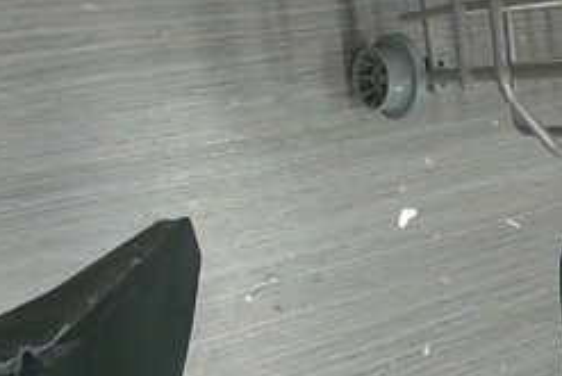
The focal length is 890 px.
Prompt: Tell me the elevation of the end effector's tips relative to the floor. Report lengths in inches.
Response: 7.9

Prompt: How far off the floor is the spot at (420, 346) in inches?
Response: 0.0

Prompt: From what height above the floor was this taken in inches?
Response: 12.8

